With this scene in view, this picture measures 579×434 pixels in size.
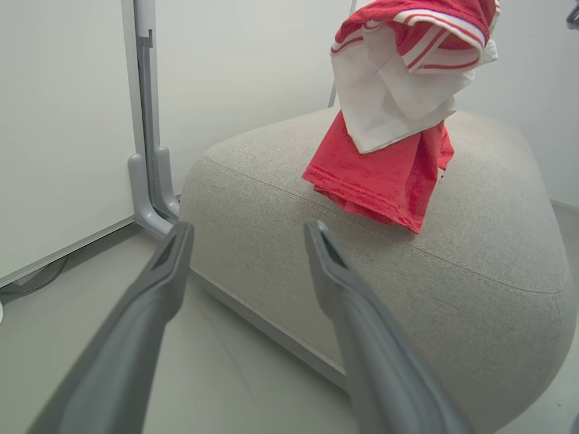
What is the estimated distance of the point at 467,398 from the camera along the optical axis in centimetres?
34.0

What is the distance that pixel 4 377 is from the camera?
0.43 m

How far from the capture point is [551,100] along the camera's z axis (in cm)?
111.0

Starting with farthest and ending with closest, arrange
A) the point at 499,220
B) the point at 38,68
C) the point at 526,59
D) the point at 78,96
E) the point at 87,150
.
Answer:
the point at 526,59, the point at 87,150, the point at 78,96, the point at 38,68, the point at 499,220

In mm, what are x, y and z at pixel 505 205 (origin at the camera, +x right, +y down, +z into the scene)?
(281, -15, 407)

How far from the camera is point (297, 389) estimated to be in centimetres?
51.7

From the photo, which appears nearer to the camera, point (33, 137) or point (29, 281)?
point (33, 137)

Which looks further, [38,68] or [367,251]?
[38,68]

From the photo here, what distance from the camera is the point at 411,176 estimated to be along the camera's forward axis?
0.35 meters

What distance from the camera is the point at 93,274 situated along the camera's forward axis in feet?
2.09

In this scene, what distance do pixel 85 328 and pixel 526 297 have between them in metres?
0.68

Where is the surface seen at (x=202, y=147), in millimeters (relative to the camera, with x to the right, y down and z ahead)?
(-260, -209, 850)

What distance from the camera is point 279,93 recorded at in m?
1.08

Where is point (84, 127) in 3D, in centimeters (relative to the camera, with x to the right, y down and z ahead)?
(-40.1, -17.6, 52.4)

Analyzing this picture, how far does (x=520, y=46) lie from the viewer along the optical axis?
1.08 metres

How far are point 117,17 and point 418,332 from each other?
0.70 m

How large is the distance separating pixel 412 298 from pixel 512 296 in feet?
0.30

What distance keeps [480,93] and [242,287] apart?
49.00 inches

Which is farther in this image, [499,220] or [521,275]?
[499,220]

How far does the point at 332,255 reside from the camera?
0.275 feet

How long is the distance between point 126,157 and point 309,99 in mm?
906

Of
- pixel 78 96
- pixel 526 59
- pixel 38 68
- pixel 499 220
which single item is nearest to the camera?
pixel 499 220

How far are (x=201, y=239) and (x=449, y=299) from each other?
363mm
